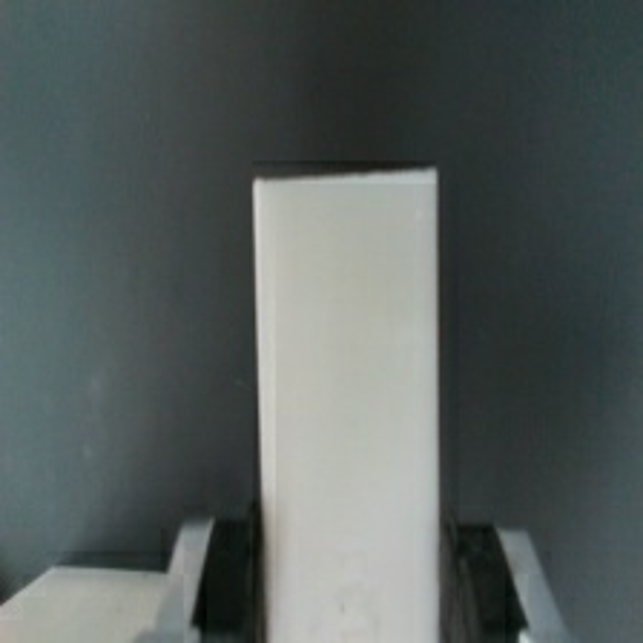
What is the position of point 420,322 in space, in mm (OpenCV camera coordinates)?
(18, 1, 85)

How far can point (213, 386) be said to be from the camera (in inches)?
8.25

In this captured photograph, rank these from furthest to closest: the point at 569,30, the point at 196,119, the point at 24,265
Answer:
1. the point at 24,265
2. the point at 196,119
3. the point at 569,30

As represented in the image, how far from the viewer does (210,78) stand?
19.9cm

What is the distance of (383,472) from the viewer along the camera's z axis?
0.087m

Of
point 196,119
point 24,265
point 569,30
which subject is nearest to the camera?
point 569,30

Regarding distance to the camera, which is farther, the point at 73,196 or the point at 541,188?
the point at 73,196

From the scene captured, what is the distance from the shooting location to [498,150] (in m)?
0.157

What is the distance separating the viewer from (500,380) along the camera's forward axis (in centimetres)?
16.1

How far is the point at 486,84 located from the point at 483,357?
2.11 inches

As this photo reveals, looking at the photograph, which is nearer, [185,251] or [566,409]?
[566,409]

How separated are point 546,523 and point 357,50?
0.389 ft

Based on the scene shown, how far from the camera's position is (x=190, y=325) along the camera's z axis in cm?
21.2

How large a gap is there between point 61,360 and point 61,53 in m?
0.091

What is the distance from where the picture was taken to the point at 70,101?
231mm

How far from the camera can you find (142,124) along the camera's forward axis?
0.705 feet

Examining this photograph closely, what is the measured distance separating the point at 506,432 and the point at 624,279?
46mm

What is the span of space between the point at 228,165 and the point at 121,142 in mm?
61

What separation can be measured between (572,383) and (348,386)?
0.103m

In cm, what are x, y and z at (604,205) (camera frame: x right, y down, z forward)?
(8.9, -2.0, 14.6)

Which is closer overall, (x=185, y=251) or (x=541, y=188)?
(x=541, y=188)

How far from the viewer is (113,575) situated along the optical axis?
9.31 inches

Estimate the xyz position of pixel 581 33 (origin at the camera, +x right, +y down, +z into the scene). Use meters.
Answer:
(0.082, -0.051, 0.146)
